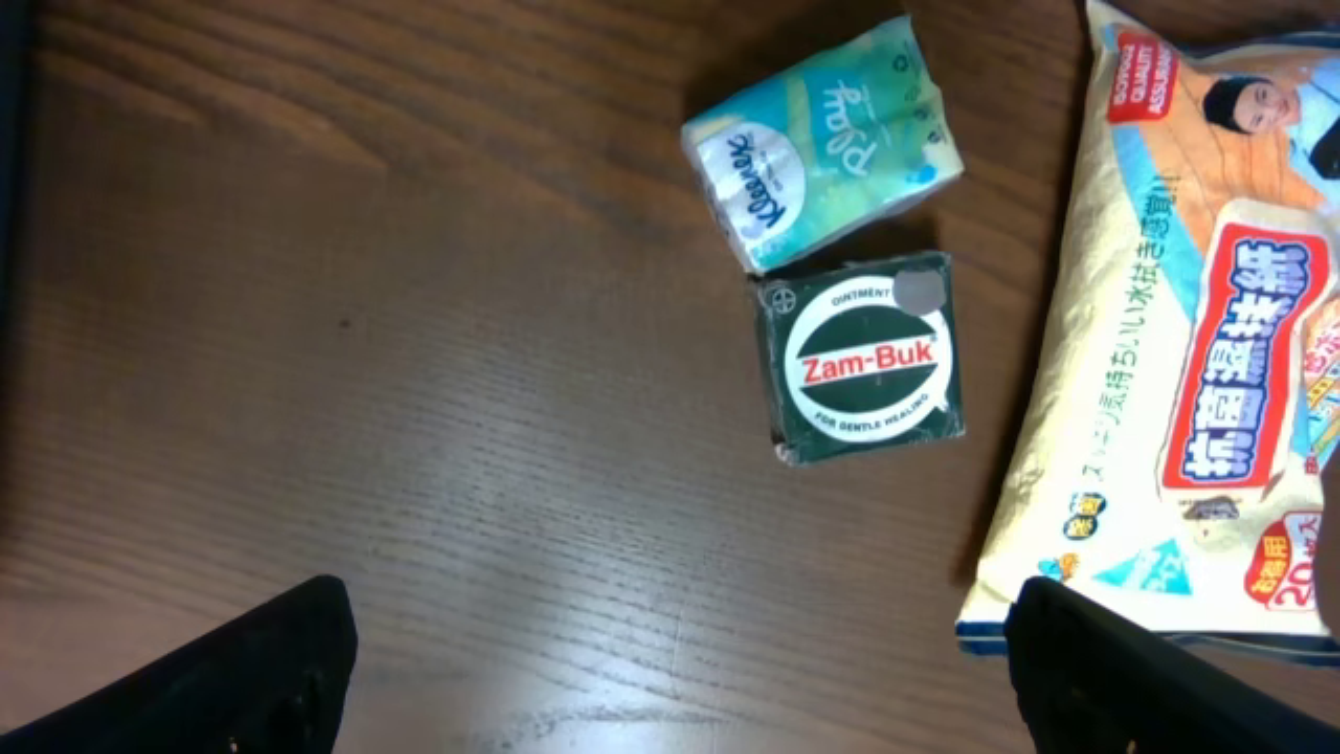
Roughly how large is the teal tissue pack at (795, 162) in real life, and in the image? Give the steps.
True span ≈ 7.6 cm
Endpoints: (710, 203), (939, 94)
Span in the image = √((939 - 710)² + (203 - 94)²) = 254 px
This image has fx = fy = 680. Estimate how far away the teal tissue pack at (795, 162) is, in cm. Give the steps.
Depth = focal length × true span / span in the image = 680 × 7.6 / 254 = 20.3 cm
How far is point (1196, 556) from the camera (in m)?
0.223
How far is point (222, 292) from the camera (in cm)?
23.7
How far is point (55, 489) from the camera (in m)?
0.248
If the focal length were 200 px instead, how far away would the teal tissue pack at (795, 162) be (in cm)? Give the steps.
Depth = focal length × true span / span in the image = 200 × 7.6 / 254 = 6.0 cm
